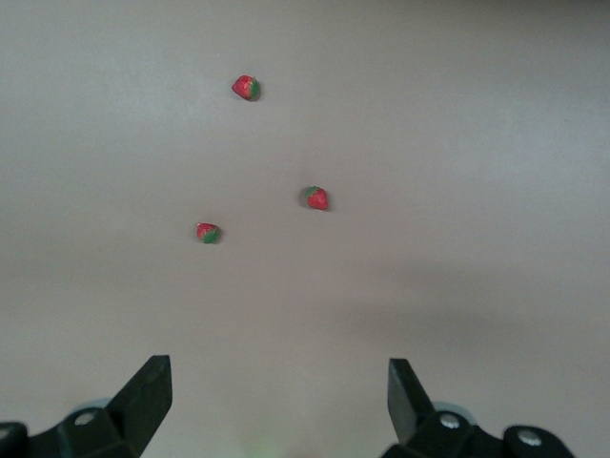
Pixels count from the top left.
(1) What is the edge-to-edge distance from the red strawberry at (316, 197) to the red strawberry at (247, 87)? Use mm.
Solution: 154
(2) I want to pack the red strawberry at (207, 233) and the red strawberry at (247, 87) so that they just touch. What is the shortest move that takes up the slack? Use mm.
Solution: 194
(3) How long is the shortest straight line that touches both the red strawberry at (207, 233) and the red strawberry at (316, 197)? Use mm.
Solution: 145
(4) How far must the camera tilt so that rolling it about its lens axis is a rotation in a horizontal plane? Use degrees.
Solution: 11
